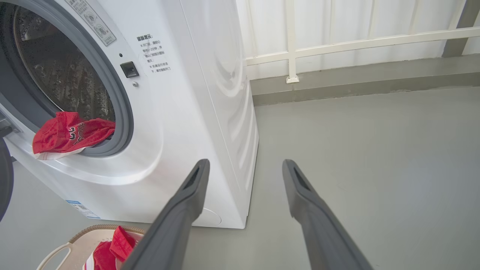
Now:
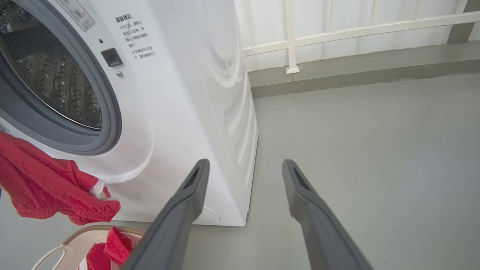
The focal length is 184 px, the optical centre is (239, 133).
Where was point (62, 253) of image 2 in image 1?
[68, 250]
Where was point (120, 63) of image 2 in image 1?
[136, 74]
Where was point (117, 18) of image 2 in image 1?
[138, 38]
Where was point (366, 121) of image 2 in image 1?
[362, 130]
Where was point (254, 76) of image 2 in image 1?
[255, 85]
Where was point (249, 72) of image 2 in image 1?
[250, 81]
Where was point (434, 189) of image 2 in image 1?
[426, 197]
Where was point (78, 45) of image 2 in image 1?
[99, 57]
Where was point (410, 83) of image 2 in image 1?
[405, 94]
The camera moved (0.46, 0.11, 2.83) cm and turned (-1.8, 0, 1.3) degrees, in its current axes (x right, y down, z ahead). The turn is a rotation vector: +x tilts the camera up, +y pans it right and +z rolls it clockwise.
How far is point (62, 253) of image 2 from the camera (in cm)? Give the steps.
Same point in image 1: (68, 250)
Lens distortion: too large to triangulate
Depth ≈ 42.1 cm
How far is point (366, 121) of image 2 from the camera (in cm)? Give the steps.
Same point in image 1: (362, 130)
Lens distortion: small
With the camera's turn undone = (362, 130) rotated by (1.8, 0, -1.3) degrees = (362, 121)
Shift in x = 362 - 366 = -4 px, too small to triangulate
Depth ≈ 72.8 cm
